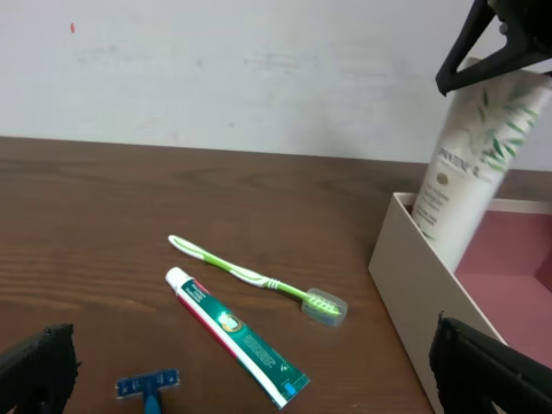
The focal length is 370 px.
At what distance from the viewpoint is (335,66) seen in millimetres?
559

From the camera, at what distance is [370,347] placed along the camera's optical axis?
1.025ft

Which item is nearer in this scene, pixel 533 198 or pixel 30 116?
pixel 30 116

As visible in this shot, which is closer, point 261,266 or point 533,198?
point 261,266

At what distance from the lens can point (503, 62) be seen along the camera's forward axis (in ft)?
0.728

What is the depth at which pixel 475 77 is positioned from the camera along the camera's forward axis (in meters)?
0.242

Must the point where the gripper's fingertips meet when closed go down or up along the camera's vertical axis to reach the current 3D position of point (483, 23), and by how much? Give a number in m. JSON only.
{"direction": "up", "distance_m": 0.152}

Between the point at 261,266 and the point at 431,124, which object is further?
the point at 431,124

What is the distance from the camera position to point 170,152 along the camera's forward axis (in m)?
0.580

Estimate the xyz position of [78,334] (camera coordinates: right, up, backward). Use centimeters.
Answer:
(-15.4, -10.0, -27.9)

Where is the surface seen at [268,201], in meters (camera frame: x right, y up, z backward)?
(-0.011, 0.007, -0.491)

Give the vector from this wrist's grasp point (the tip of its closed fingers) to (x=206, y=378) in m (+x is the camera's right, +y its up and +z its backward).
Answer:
(-0.041, -0.090, -0.170)

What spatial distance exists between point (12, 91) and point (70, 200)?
235mm

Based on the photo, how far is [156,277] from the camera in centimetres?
34.4

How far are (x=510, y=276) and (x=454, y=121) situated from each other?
0.736ft

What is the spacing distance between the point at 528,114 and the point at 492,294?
0.210 metres

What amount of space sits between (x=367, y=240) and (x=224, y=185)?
201mm

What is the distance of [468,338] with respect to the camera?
0.256ft

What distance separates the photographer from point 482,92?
0.266 metres

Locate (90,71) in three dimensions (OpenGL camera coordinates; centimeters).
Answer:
(-27.0, 19.6, -51.9)

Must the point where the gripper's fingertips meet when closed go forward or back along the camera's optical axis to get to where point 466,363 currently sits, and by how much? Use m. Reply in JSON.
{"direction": "back", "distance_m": 0.019}

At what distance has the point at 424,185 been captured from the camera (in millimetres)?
313

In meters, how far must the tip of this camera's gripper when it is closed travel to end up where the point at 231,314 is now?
0.214

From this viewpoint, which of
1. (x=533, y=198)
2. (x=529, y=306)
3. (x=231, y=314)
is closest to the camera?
(x=231, y=314)

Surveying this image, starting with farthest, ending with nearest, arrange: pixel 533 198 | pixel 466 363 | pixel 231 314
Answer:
1. pixel 533 198
2. pixel 231 314
3. pixel 466 363

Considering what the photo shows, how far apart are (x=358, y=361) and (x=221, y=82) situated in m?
0.424

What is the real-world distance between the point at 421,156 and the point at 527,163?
201 mm
